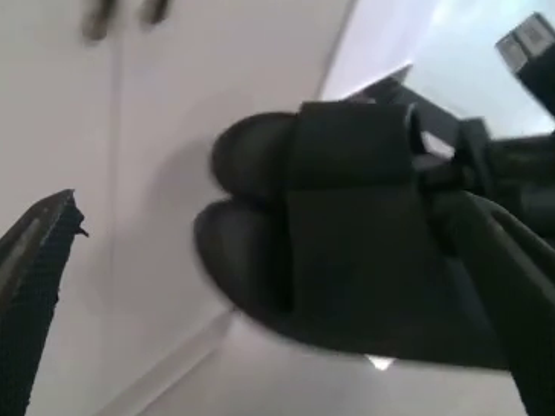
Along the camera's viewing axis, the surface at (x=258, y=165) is 33.7 cm out.
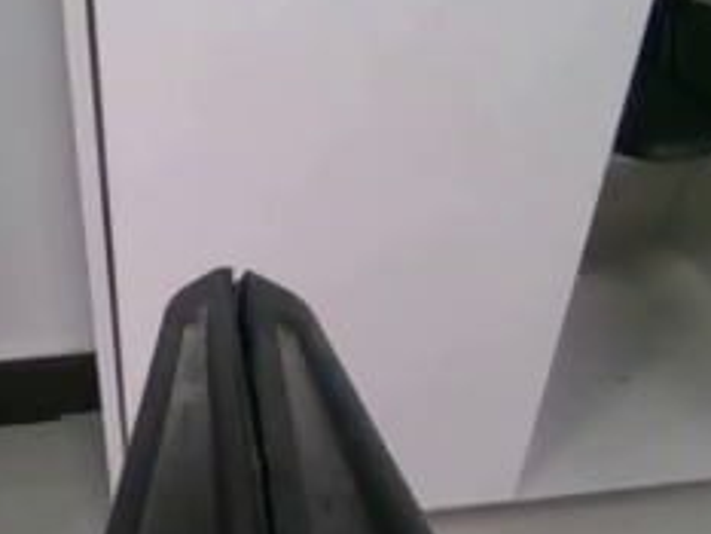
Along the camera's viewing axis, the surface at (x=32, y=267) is 71.4 cm out.
